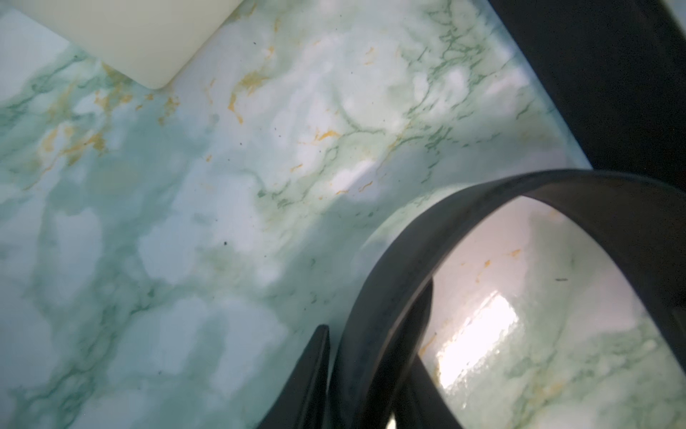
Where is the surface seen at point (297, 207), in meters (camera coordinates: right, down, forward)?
(-0.024, 0.002, 0.102)

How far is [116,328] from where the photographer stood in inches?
3.95

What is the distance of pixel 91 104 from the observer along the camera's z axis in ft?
0.35

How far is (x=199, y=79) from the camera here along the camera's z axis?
10.8cm

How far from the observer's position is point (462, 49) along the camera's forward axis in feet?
0.35

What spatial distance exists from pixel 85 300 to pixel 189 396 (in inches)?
2.29

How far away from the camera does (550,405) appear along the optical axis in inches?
3.74

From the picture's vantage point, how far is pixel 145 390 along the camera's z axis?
98 mm

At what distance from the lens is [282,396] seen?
62mm

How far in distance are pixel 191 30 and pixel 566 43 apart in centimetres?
15.7

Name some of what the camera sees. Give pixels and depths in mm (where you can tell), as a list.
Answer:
- tray [142,40]: 95 mm
- strap [408,241]

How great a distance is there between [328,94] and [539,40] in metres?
0.09

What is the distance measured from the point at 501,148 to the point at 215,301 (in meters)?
0.14

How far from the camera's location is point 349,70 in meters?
0.11

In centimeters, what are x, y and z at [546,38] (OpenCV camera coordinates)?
(8.0, -6.4, 9.9)
